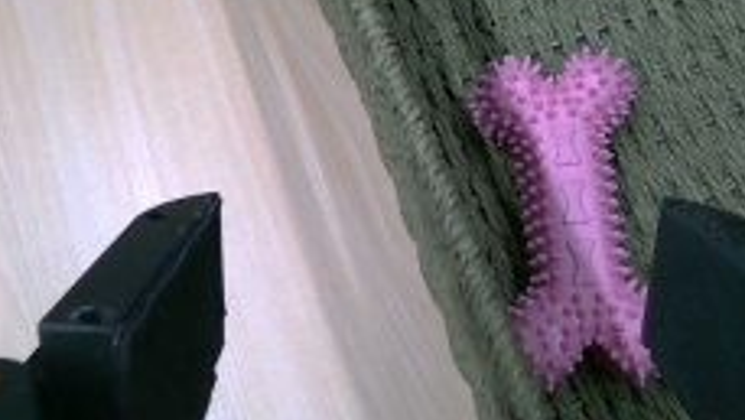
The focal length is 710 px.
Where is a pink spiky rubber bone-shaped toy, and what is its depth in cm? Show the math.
Pixel: (551, 118)
Opposite edges: (551, 78), (571, 370)
Apparent size = √((571 - 551)² + (370 - 78)²) = 293 px
True size ≈ 10.0 cm
Distance = focal length × true size / apparent size = 710 × 10.0 / 293 = 24.2 cm
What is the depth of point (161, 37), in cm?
31.5
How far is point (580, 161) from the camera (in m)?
0.241
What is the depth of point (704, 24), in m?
0.280
